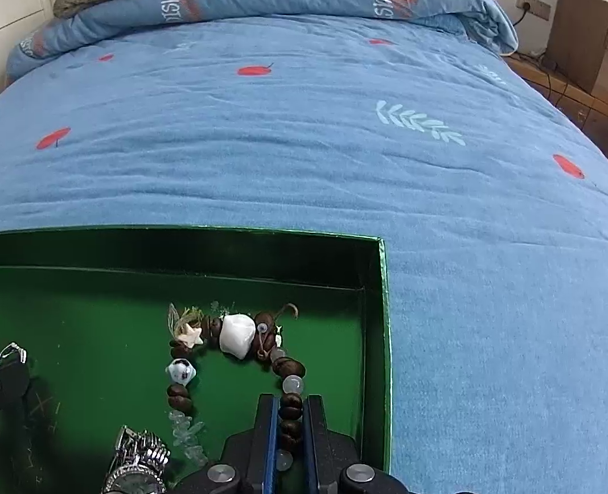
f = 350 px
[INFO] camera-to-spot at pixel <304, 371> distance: 13.5 centimetres
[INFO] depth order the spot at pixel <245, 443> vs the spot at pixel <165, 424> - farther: the spot at pixel <165, 424>
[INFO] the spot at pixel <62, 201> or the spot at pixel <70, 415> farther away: the spot at pixel <62, 201>
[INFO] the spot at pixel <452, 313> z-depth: 16.3 centimetres
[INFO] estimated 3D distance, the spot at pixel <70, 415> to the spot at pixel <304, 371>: 10.8 centimetres
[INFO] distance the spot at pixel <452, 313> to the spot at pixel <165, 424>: 14.3 centimetres
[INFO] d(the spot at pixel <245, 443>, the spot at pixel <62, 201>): 24.3 centimetres
